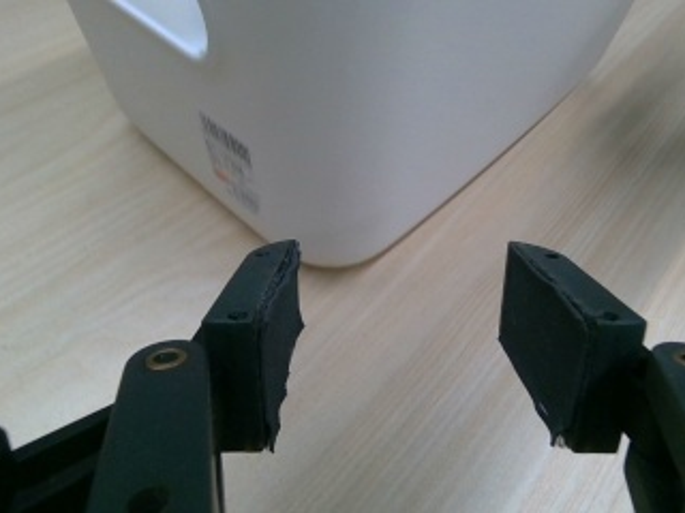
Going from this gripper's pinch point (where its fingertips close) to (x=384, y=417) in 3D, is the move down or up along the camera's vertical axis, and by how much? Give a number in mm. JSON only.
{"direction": "down", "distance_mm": 48}

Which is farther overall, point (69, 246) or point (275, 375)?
point (69, 246)

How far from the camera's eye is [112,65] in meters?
0.189

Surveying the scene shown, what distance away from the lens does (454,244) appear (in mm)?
204

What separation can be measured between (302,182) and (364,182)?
2.0cm

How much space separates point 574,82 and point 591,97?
2.1 cm

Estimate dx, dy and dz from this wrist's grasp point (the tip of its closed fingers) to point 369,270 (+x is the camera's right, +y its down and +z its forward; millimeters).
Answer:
(-3, -2, 83)

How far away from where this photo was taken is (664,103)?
0.269 meters

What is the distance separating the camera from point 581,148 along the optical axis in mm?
243

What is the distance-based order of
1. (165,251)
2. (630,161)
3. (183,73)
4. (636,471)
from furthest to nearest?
(630,161), (165,251), (183,73), (636,471)

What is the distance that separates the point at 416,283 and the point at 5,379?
15.4cm

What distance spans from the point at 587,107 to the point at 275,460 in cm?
25.2

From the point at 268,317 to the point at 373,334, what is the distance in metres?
0.106

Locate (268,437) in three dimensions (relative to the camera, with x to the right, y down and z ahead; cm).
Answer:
(-1.2, 3.0, 7.7)

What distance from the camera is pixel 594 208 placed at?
0.716 feet

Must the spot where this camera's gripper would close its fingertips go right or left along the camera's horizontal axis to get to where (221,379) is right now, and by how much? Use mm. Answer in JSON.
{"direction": "left", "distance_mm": 34}

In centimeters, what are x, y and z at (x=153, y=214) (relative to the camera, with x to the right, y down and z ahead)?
(-8.4, -1.8, 20.9)

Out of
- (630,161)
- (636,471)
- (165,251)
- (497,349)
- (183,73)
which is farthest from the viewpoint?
(630,161)

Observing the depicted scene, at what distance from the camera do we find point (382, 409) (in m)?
0.162

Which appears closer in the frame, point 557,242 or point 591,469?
point 591,469

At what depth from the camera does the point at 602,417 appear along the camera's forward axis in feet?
0.242

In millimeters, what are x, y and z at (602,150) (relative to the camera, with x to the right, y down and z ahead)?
(140, -57, 243)

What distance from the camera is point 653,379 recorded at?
6.5cm

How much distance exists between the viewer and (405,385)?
167mm

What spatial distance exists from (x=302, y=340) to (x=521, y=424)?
0.274 ft

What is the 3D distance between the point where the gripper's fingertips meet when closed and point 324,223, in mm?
56
